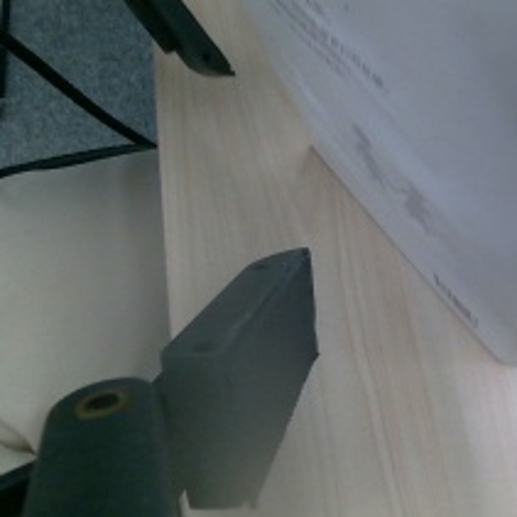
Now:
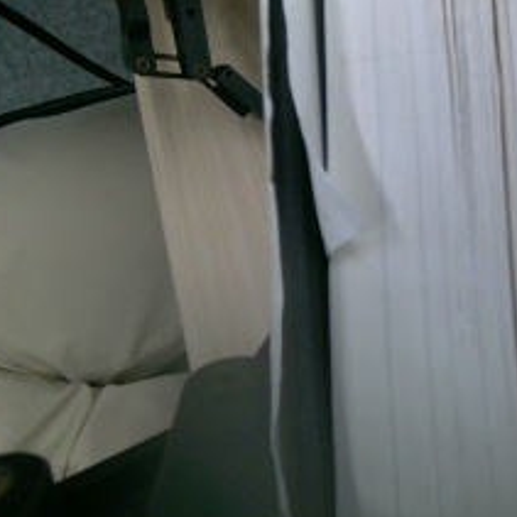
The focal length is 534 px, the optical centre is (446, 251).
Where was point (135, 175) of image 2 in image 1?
[139, 231]
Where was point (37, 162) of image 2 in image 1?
[39, 213]
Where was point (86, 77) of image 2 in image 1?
[100, 139]
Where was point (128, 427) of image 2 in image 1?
hidden
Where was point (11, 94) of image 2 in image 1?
[21, 152]
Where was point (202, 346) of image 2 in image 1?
hidden
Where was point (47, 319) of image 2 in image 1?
[23, 380]
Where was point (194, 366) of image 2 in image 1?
hidden
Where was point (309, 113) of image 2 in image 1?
moved
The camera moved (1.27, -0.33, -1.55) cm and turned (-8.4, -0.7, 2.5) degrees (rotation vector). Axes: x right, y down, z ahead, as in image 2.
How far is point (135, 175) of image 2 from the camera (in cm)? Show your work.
Same point in image 1: (139, 231)
Lens distortion: small
Without the rotation = (139, 231) rotated by (8.4, 0.7, -2.5) degrees = (141, 166)
Disparity in y = 166 - 175 = -9 px, too small to triangulate
Estimated depth: about 35.5 cm
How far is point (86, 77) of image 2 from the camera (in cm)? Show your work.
Same point in image 1: (100, 139)
Lens distortion: small
Without the rotation = (100, 139) rotated by (8.4, 0.7, -2.5) degrees = (89, 71)
Disparity in y = 71 - 77 = -6 px, too small to triangulate
Estimated depth: about 102.5 cm
